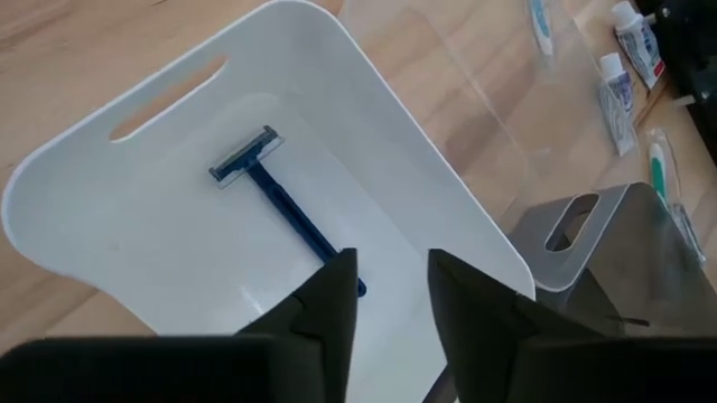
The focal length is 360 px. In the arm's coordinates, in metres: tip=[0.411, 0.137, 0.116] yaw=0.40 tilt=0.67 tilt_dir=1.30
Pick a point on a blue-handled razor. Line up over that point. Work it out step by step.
Blue-handled razor: pixel (285, 207)
Going straight down, the gripper lands at: (293, 267)
Offset right in the image ≈ -0.008 m
Offset up in the image ≈ 0.034 m
Image right, in the arm's axes = (cos(yaw), sin(yaw)) = (cos(0.40), sin(0.40)) = (0.921, 0.389)
Image up, in the arm's axes = (-sin(yaw), cos(yaw)) = (-0.389, 0.921)
Move = offset right * image right + offset up * image up = -0.008 * (0.921, 0.389) + 0.034 * (-0.389, 0.921) = (-0.021, 0.028) m
New position = tip + move = (0.411, 0.137) + (-0.021, 0.028) = (0.390, 0.165) m
Length of the move = sqrt((-0.021)^2 + 0.028^2) = 0.035 m
Already lined up (within 0.02 m)? 0.035 >= 0.02, so no
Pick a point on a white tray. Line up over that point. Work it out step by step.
White tray: pixel (335, 67)
Going straight down, the gripper lands at: (293, 267)
Offset right in the image ≈ 0.002 m
Offset up in the image ≈ 0.094 m
Image right, in the arm's axes = (cos(yaw), sin(yaw)) = (cos(0.40), sin(0.40)) = (0.921, 0.389)
Image up, in the arm's axes = (-sin(yaw), cos(yaw)) = (-0.389, 0.921)
Move = offset right * image right + offset up * image up = 0.002 * (0.921, 0.389) + 0.094 * (-0.389, 0.921) = (-0.035, 0.087) m
New position = tip + move = (0.411, 0.137) + (-0.035, 0.087) = (0.376, 0.224) m
Length of the move = sqrt((-0.035)^2 + 0.087^2) = 0.094 m
Already lined up (within 0.02 m)? 0.094 >= 0.02, so no
